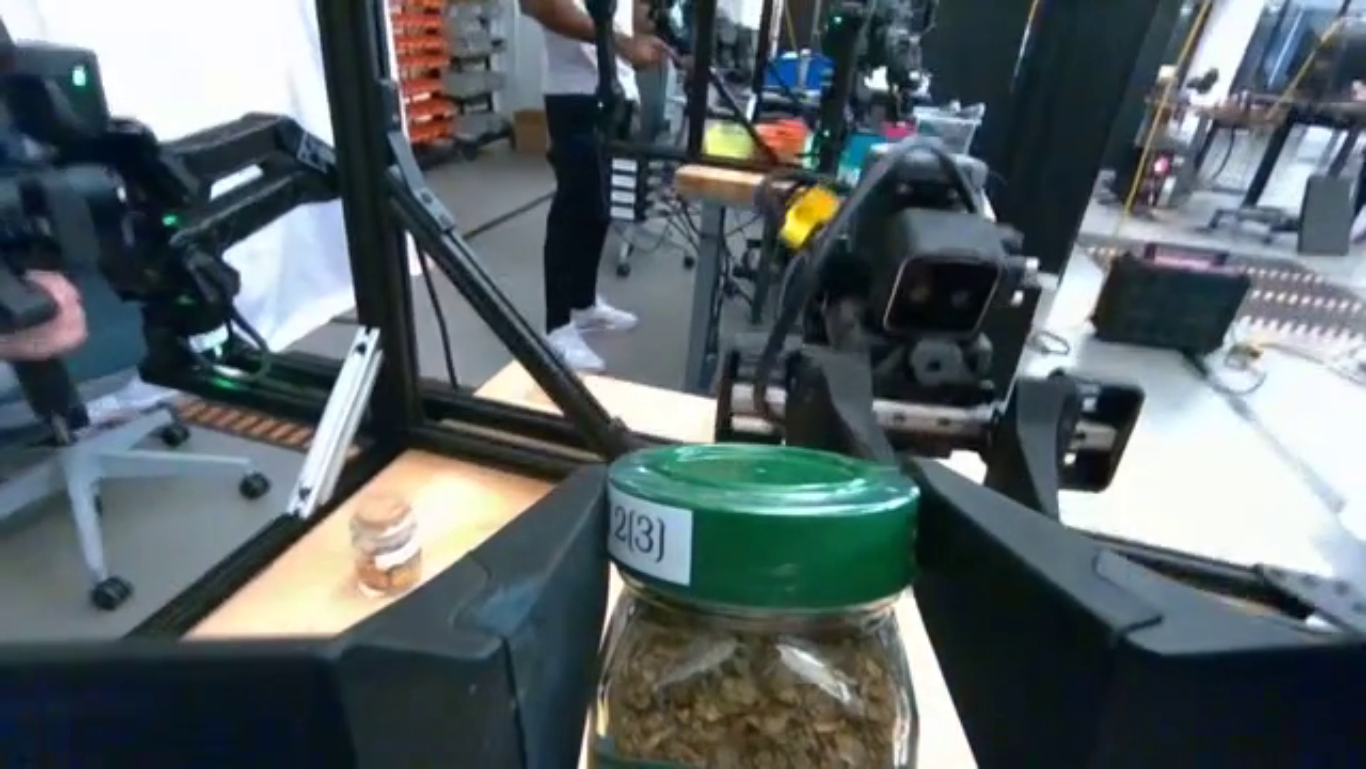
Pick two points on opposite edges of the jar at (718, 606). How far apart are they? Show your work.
Real size ≈ 3.7 cm
Edge pixels: (615, 606), (893, 606)
Size in the image = 893 - 615 = 278 px
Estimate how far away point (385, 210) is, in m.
0.497
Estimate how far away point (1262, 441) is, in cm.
270.0
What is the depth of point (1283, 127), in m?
4.024
